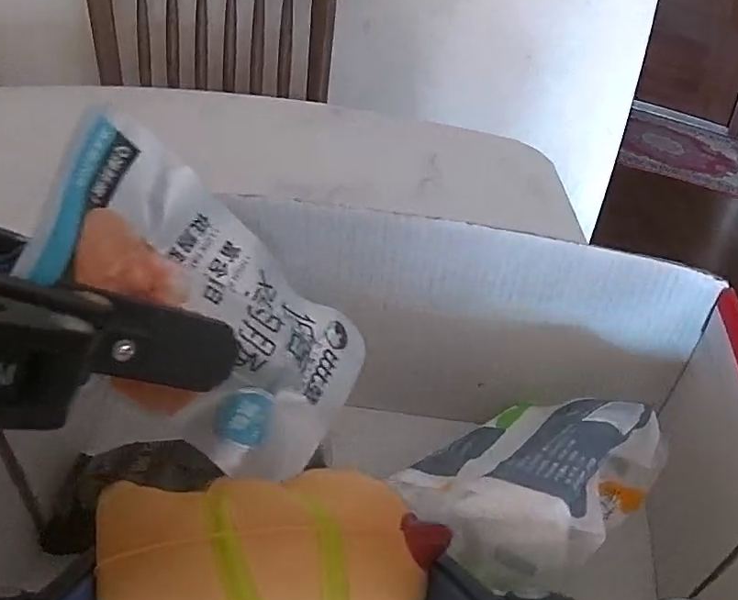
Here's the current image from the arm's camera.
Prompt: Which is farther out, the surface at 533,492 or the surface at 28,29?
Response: The surface at 28,29, I'd say.

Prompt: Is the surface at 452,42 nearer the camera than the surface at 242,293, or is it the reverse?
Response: Closer: the surface at 242,293

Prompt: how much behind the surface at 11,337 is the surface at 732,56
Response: Something like 248.8 centimetres.

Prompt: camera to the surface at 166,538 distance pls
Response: It's roughly 10.6 centimetres from the lens.

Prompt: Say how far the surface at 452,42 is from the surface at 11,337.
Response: I get 120.2 centimetres.

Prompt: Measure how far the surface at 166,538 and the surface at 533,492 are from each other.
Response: About 12.9 centimetres.

